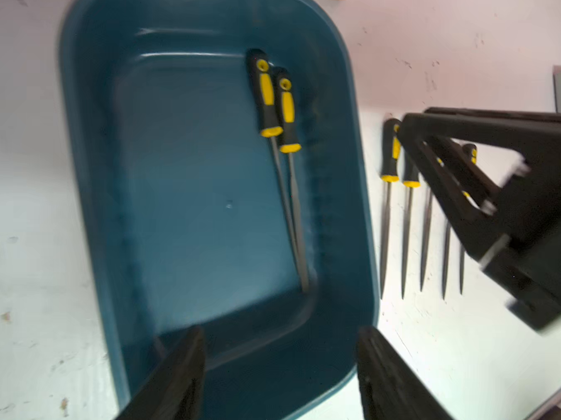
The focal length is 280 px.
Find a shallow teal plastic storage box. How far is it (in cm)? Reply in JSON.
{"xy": [192, 257], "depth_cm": 20.2}
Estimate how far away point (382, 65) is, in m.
0.292
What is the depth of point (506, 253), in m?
0.127
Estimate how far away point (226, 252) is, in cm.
21.3
